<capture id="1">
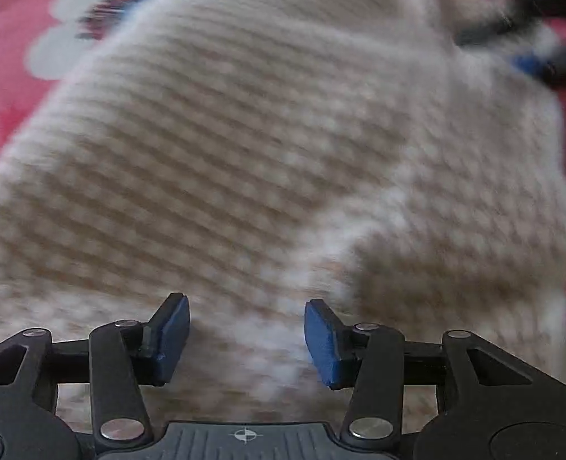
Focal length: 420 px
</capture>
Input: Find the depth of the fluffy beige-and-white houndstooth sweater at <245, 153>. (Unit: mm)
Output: The depth is 197 millimeters.
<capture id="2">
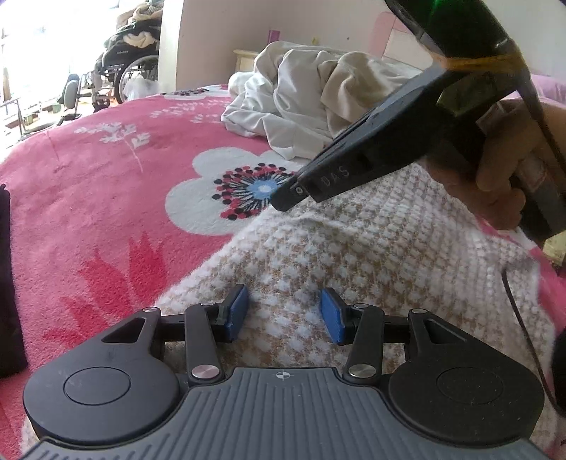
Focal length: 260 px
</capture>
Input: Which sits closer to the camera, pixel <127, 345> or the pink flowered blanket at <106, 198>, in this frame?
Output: Pixel <127, 345>, by the look of it.
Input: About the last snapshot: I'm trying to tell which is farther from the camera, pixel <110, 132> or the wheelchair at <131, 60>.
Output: The wheelchair at <131, 60>, by depth.
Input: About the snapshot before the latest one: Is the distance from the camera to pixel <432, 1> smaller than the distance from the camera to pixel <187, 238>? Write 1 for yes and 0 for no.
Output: 0
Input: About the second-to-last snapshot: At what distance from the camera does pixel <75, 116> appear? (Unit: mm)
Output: Pixel <75, 116> sits about 183 millimeters away.
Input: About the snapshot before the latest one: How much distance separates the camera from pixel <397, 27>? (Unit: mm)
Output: Close to 267 millimeters.
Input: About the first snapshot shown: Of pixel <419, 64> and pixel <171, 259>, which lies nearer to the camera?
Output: Pixel <171, 259>, by the look of it.
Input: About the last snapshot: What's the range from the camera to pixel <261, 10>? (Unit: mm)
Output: Roughly 1272 millimeters from the viewpoint.
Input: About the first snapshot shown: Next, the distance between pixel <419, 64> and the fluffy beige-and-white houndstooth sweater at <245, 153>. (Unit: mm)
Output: Best guess: 132 millimeters.
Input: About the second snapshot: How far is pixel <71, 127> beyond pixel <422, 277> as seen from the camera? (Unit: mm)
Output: Around 184 millimeters, I think.
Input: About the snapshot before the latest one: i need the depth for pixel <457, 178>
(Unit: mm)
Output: 196 millimeters, roughly.
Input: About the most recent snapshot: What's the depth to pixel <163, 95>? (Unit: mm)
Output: Somewhere near 534 millimeters.
